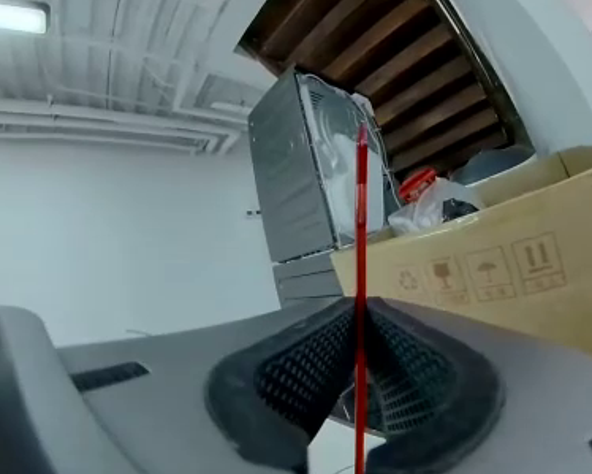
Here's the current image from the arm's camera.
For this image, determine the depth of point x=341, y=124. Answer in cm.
103.7 cm
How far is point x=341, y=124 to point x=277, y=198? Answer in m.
0.467 m
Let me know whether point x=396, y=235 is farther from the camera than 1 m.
no
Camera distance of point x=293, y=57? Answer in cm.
160.3 cm
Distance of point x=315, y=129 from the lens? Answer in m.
0.943 m
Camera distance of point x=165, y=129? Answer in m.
2.241 m
